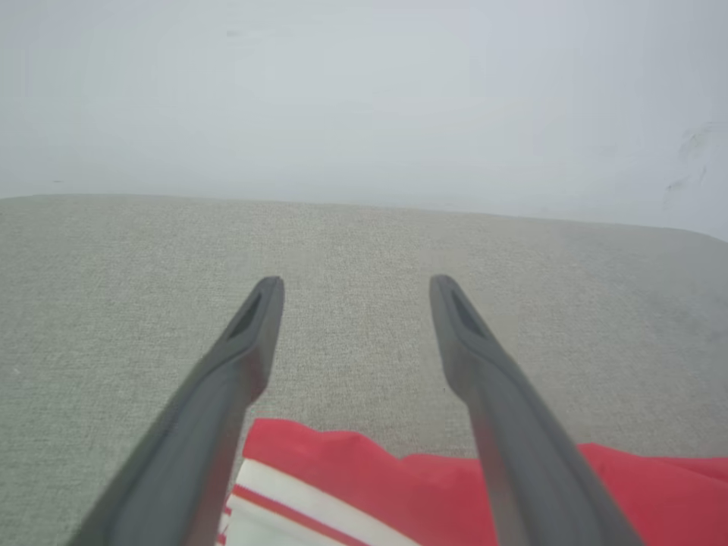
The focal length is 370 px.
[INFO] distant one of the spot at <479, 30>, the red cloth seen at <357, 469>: The spot at <479, 30>.
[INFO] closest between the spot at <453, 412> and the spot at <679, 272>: The spot at <453, 412>.
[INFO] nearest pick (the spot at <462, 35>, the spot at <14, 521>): The spot at <14, 521>.
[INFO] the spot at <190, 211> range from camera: 16.4 inches.
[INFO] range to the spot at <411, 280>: 13.6 inches.
